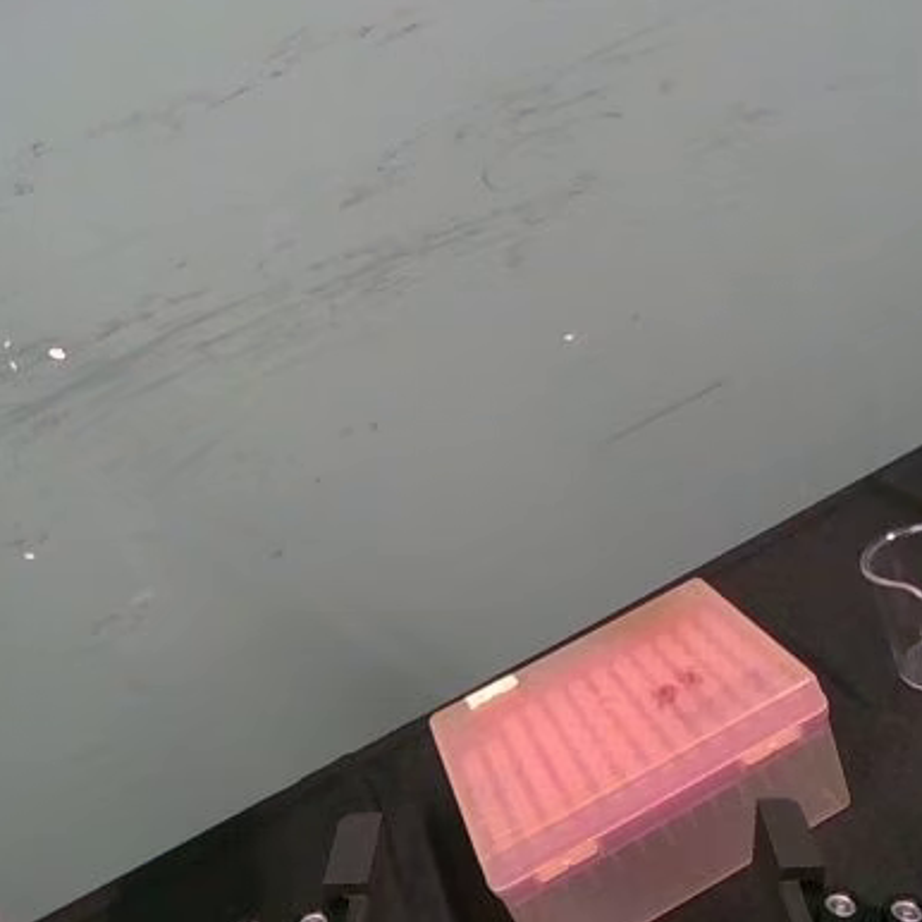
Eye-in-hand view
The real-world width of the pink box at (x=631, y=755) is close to 11.3 centimetres.
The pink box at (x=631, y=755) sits 29.0 centimetres from the camera.
